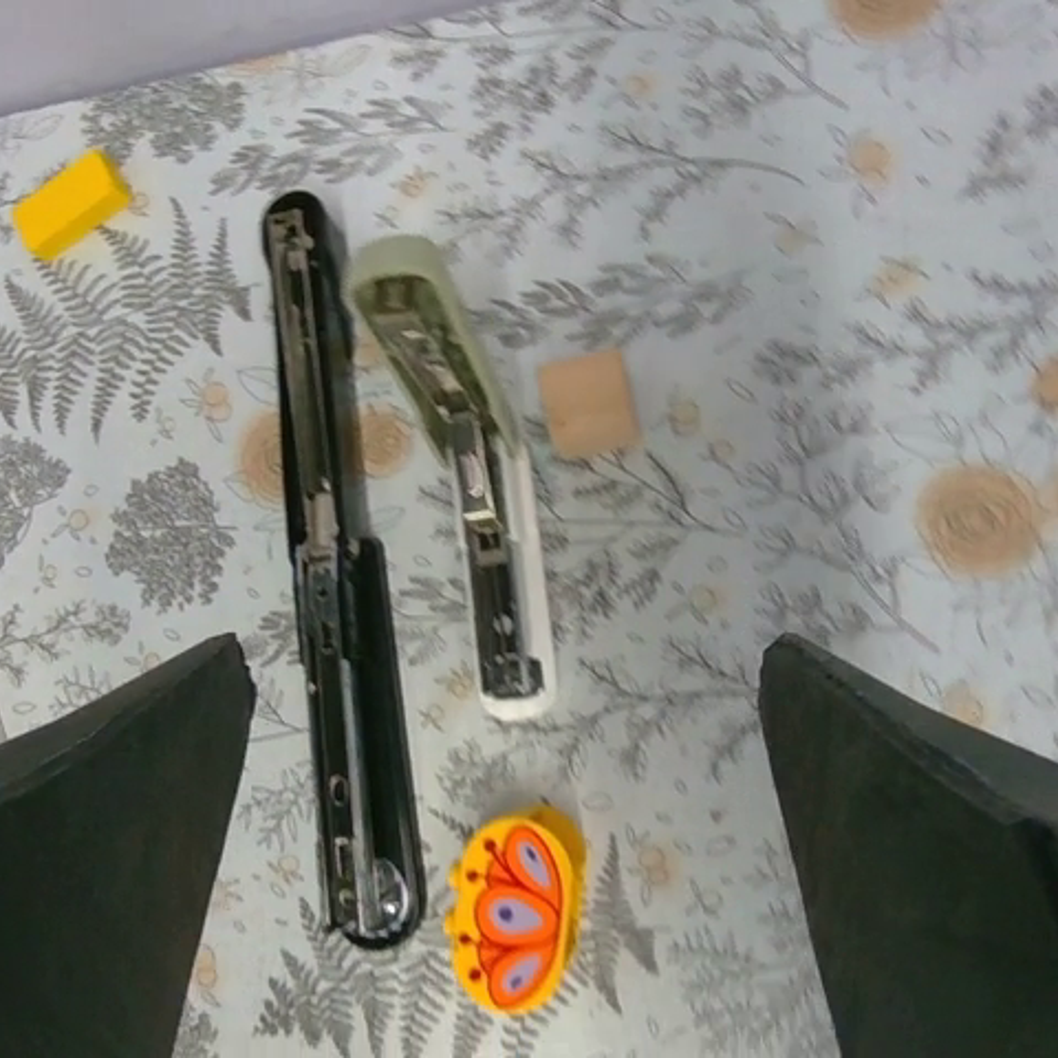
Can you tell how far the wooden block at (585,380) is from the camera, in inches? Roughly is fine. 13 inches
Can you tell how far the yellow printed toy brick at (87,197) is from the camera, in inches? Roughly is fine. 16 inches
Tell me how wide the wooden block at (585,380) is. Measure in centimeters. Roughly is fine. 3 centimeters
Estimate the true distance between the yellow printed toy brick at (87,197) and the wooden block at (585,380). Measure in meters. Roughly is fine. 0.24 meters
